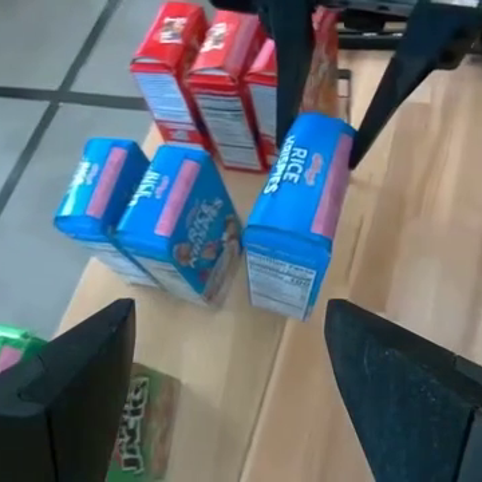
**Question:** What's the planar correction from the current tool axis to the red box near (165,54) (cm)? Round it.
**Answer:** Shift 4 centimeters left and 8 centimeters up.

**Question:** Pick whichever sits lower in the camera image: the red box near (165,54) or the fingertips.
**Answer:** In the camera image, the fingertips appear lower than the red box near (165,54).

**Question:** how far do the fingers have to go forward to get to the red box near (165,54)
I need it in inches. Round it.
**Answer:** It's 10 inches.

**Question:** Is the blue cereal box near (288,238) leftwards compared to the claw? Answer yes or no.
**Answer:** No.

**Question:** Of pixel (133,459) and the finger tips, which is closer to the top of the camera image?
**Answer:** The finger tips are closer to the top edge than pixel (133,459).

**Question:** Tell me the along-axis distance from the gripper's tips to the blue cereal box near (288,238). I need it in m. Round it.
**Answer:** 0.09 meters or so.

